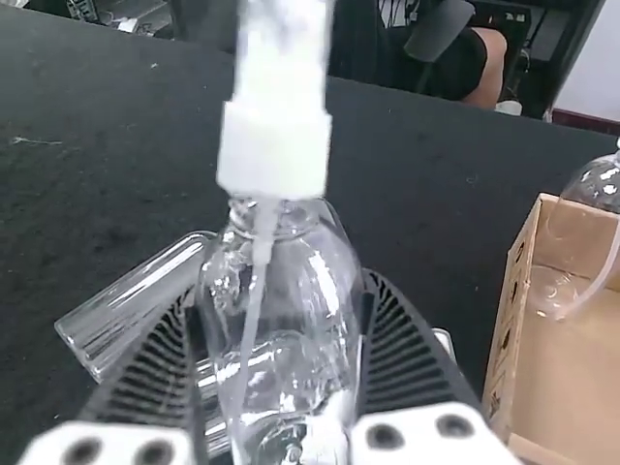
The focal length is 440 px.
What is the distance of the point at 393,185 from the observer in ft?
1.086

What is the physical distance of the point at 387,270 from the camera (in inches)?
10.94

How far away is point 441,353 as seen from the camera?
98mm

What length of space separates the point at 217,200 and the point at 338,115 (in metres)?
0.142

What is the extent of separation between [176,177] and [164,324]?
0.249 metres

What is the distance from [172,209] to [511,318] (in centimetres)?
22.9

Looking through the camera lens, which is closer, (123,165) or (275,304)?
(275,304)

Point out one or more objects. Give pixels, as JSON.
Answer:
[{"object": "clear bottle", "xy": [290, 281]}]

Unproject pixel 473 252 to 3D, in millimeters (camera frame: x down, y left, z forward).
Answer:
(16, -110, 287)

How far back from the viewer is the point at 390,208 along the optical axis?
0.315 meters

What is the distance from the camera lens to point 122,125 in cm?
38.8

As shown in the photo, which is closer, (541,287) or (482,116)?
(541,287)

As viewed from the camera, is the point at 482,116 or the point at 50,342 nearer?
the point at 50,342

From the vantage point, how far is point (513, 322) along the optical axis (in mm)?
214

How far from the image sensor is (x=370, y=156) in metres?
0.355

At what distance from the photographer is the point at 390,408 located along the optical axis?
0.087m

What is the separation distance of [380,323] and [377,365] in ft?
0.050

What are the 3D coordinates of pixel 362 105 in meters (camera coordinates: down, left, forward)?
(-0.113, -0.054, 0.408)
